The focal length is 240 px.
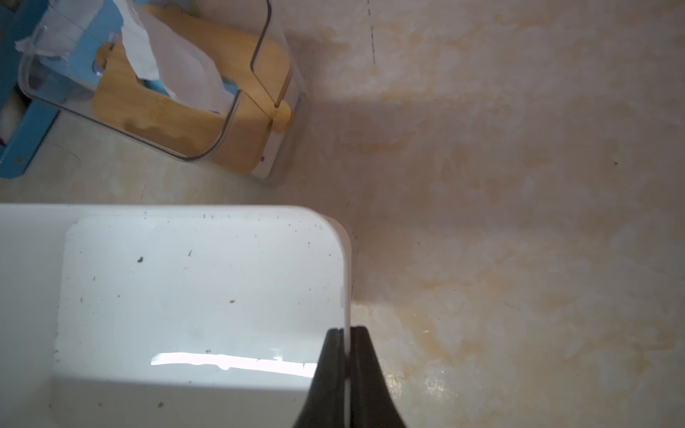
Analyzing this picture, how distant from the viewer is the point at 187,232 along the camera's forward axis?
147 mm

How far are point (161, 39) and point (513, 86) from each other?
0.976 feet

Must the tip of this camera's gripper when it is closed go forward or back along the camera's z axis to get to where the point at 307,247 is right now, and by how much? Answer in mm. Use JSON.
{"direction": "forward", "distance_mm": 48}

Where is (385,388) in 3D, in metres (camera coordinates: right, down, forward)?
(0.012, 0.047, 0.068)

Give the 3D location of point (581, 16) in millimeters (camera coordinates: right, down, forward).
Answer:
(227, -174, 230)

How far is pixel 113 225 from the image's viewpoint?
0.149 m

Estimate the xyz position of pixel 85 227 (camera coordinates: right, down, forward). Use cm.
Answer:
(-16.3, 1.0, 15.0)

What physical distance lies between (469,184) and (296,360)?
0.199m

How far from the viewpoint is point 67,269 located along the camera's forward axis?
149mm

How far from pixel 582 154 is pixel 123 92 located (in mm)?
419

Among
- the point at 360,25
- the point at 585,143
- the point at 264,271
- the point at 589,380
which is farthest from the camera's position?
the point at 360,25

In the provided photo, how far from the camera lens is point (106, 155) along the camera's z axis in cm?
29.4

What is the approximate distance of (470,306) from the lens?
214mm

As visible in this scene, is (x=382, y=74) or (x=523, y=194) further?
(x=382, y=74)

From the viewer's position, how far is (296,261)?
0.142m

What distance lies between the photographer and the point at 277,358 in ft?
0.461

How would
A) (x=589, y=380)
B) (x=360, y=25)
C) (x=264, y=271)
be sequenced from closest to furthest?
(x=264, y=271), (x=589, y=380), (x=360, y=25)

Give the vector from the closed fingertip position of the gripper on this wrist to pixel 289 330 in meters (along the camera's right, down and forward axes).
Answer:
(-0.033, 0.015, 0.045)

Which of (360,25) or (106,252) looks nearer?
(106,252)

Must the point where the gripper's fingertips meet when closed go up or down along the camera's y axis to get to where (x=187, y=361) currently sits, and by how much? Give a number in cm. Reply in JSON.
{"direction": "down", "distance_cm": 3.4}

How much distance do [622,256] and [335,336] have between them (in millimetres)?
262

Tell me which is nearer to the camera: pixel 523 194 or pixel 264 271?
pixel 264 271

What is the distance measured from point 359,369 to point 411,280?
16.2cm

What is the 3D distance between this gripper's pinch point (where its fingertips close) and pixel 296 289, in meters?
0.055

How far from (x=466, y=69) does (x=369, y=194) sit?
152mm

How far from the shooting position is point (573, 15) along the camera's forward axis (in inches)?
9.10

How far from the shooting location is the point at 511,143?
0.739 feet
